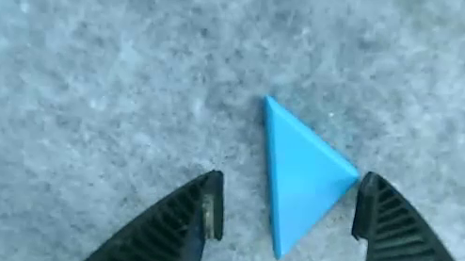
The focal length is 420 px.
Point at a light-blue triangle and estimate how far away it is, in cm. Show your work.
Location: (310, 174)
Endpoints: (269, 177), (358, 172)
Size in the image = √((358 − 269)² + (177 − 172)²) = 89 px
Physical size ≈ 2.5 cm
Depth = focal length × physical size ÷ size in the image = 420 × 2.5 ÷ 89 = 11.8 cm
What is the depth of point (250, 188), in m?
0.13
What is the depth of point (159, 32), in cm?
11.2
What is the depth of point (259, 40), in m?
0.11
